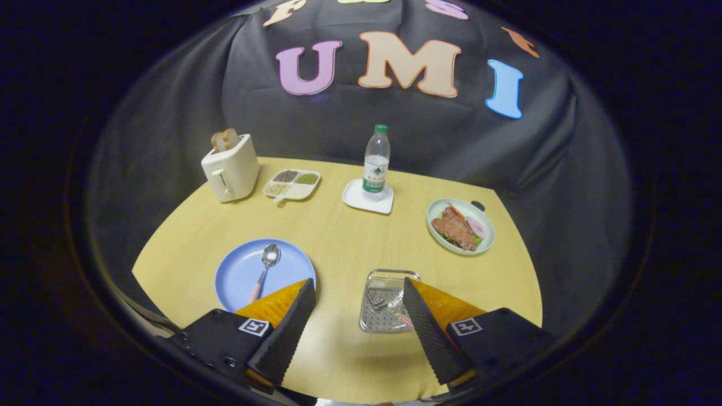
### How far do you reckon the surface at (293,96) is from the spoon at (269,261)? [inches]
25.8 inches

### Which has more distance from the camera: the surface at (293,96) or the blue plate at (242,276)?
The surface at (293,96)

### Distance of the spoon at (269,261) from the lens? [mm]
324 millimetres

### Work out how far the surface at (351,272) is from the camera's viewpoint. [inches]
13.4 inches

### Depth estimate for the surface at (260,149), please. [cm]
72.5 centimetres

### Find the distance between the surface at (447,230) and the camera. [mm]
396 millimetres

